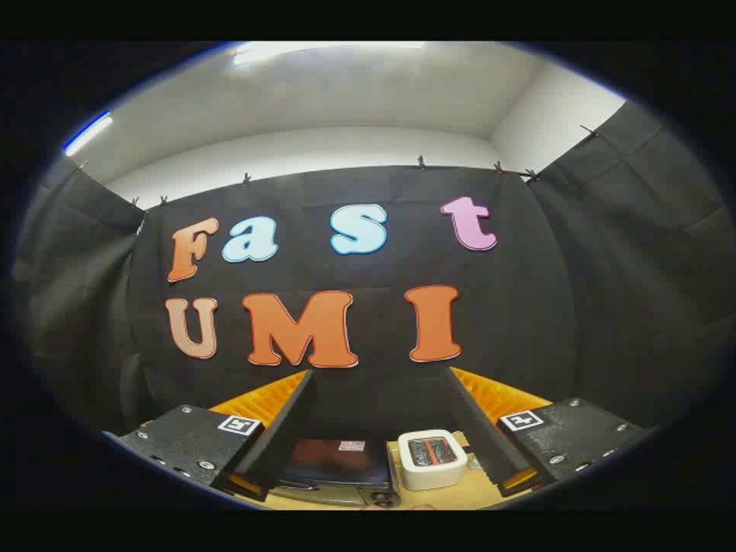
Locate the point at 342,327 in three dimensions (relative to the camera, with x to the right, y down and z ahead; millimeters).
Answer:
(-85, 194, 806)

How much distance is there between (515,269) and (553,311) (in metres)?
0.279

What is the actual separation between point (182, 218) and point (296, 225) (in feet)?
2.010

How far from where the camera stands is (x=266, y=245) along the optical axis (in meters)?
0.892

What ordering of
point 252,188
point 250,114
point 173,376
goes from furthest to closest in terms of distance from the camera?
point 250,114
point 252,188
point 173,376

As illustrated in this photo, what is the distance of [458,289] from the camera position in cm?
86.8

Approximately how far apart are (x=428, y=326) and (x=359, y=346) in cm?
24.6

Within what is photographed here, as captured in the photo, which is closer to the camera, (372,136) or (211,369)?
(211,369)

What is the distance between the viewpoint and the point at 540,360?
780 millimetres

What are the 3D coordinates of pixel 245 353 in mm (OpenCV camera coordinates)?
(-431, 303, 767)

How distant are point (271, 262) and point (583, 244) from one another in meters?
1.328

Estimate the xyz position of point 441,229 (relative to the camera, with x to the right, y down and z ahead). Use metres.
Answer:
(0.288, -0.211, 0.941)

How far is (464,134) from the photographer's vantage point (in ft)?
8.488

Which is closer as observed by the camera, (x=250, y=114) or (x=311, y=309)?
(x=311, y=309)

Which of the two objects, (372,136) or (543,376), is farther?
(372,136)

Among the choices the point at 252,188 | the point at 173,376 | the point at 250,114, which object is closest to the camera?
the point at 173,376

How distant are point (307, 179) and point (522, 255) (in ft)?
3.278

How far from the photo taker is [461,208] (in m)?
0.981

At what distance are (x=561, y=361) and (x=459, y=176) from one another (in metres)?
1.065

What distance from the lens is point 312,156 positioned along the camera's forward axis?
2231mm

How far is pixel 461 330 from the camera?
82.1cm

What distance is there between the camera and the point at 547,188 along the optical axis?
1.009 metres

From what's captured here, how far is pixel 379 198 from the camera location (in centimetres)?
97.8
